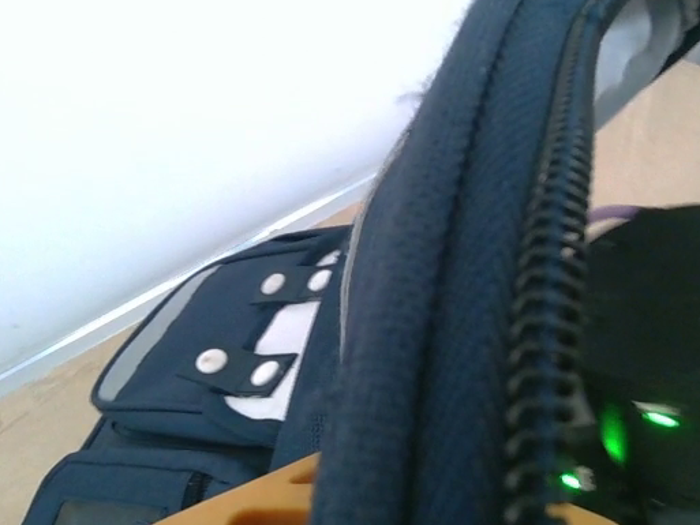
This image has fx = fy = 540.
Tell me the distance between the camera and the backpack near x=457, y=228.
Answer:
approximately 2.5 inches
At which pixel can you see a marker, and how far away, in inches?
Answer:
This image doesn't seem to have a marker in it.
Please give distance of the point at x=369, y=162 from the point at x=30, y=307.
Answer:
approximately 14.4 inches
